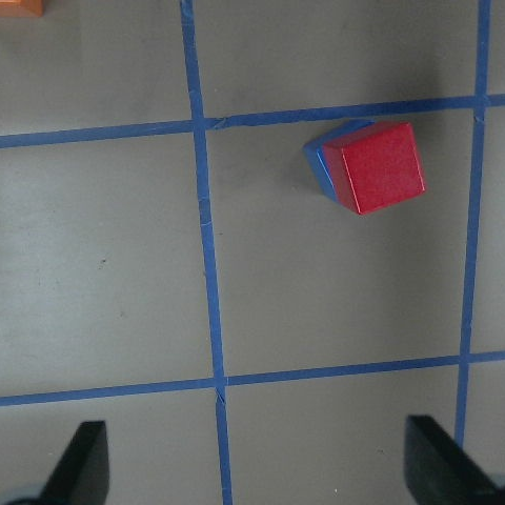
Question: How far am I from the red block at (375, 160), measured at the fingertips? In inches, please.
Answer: Estimated at 8 in.

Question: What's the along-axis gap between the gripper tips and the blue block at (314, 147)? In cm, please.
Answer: 24 cm more.

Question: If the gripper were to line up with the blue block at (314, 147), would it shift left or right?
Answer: The blue block at (314, 147)? right.

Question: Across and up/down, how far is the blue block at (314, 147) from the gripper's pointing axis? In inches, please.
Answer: Move the gripper 2 in to the right and 4 in up.

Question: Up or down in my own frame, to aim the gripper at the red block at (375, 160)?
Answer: In the end effector's frame, pointing straight at the red block at (375, 160) requires the gripper to move up.

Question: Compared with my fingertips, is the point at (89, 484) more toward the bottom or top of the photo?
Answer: The point at (89, 484) is closer to the bottom edge than the fingertips.

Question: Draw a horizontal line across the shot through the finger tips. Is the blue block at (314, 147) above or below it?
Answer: The blue block at (314, 147) appears above the finger tips in the shot.

